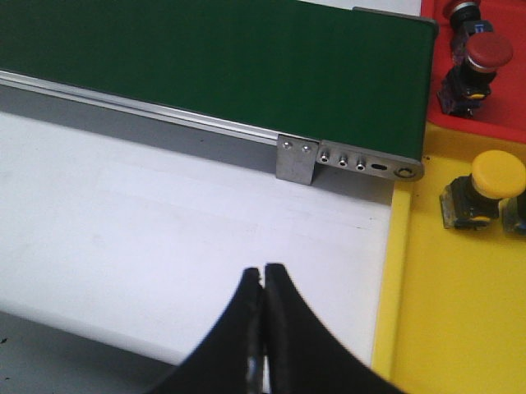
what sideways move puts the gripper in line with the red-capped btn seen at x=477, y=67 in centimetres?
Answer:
The left-right offset of the red-capped btn seen at x=477, y=67 with respect to the end effector is 18.0 cm to the right.
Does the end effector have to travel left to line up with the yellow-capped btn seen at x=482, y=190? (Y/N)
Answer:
N
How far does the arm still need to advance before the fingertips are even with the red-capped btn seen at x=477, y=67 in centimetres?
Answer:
Ignoring sideways offset, the red-capped btn seen at x=477, y=67 is ahead of the fingertips along the approach axis by 26.5 cm.
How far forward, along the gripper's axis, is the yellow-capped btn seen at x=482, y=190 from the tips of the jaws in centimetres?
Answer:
The gripper's remaining advance to be level with the yellow-capped btn seen at x=482, y=190 is 17.5 cm.
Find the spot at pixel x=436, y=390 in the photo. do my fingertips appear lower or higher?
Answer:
The fingertips are higher in the photo.
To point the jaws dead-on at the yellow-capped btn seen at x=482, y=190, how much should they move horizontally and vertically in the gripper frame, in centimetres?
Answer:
The in-plane displacement from the gripper axis to the yellow-capped btn seen at x=482, y=190 amounts to 15.3 cm to the right and 3.3 cm down.
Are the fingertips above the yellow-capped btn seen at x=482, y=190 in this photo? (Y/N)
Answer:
N.
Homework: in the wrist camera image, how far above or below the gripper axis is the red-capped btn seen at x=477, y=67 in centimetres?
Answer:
In the tool frame, the up-or-down offset from the tool line to the red-capped btn seen at x=477, y=67 is 4.4 cm up.
